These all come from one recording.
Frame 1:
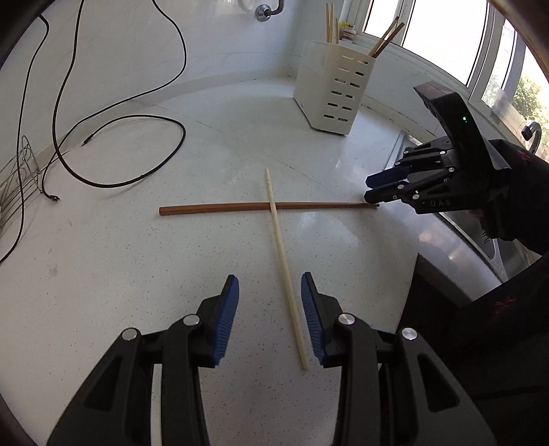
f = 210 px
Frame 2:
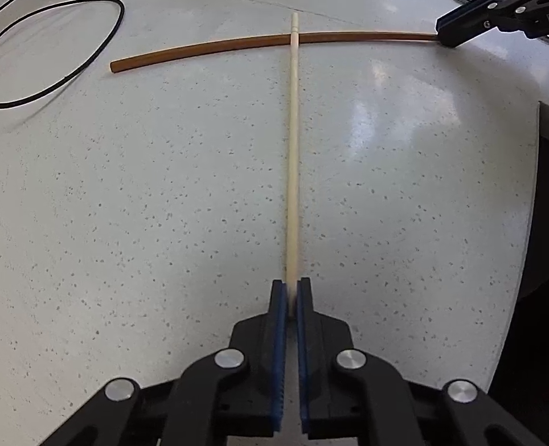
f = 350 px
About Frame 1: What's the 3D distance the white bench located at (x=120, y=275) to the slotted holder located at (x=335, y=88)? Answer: 38.2cm
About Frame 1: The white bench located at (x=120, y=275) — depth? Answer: 14.4cm
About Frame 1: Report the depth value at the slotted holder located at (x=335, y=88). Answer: 27.9cm
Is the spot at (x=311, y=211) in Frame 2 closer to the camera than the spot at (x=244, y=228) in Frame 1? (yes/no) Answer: Yes
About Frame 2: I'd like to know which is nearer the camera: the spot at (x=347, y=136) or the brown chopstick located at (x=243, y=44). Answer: The spot at (x=347, y=136)
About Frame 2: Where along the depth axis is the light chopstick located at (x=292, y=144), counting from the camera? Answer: 16.8cm
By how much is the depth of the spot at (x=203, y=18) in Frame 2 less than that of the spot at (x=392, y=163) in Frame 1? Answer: 8.3cm
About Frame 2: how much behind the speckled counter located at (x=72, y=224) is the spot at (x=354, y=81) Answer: 3.3cm
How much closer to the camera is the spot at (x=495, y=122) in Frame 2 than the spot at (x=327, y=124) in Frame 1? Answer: 16.4cm
